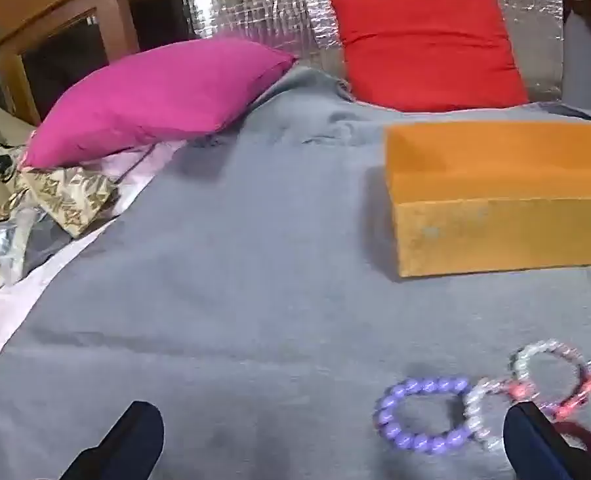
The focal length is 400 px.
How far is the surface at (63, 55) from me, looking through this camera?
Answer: The distance from the camera to the surface at (63, 55) is 812 millimeters.
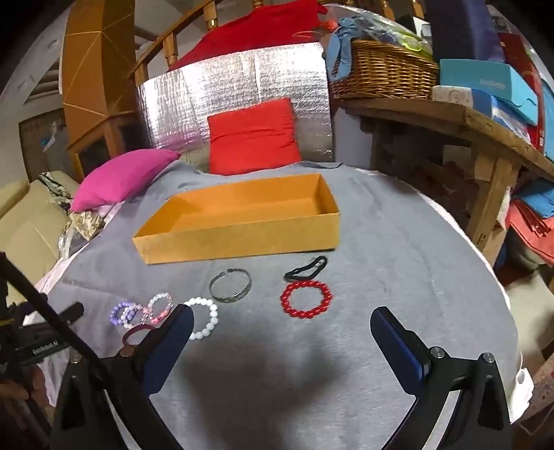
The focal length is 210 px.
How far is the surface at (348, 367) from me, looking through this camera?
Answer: The distance from the camera to the surface at (348, 367) is 179 millimeters.
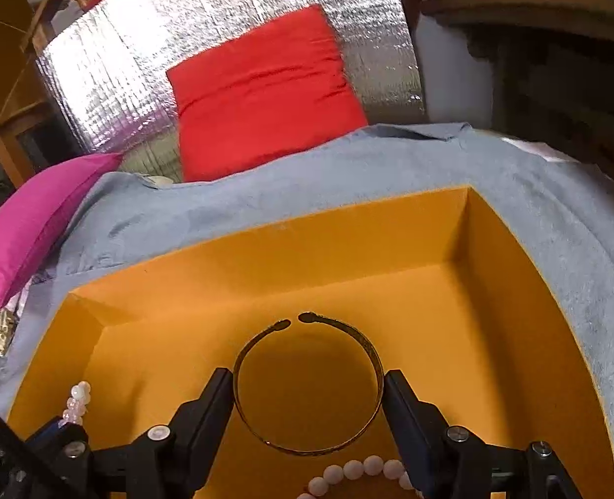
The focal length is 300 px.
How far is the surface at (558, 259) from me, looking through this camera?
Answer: The distance from the camera to the surface at (558, 259) is 169 millimeters.
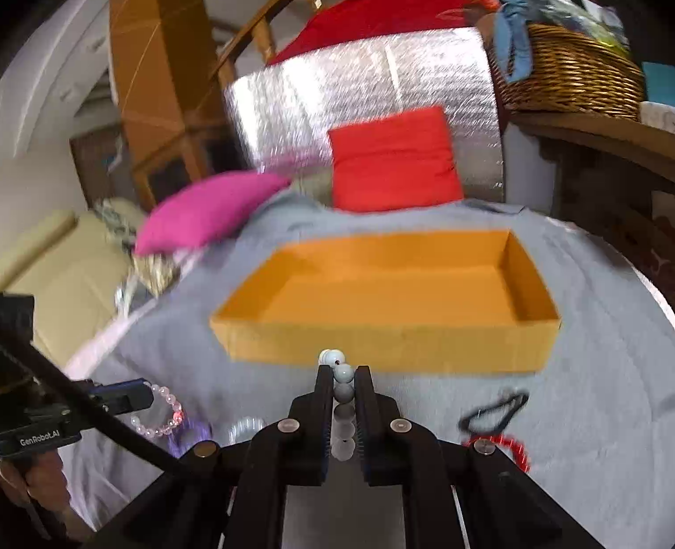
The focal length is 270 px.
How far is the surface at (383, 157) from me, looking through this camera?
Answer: The distance from the camera to the surface at (383, 157) is 793 millimeters.
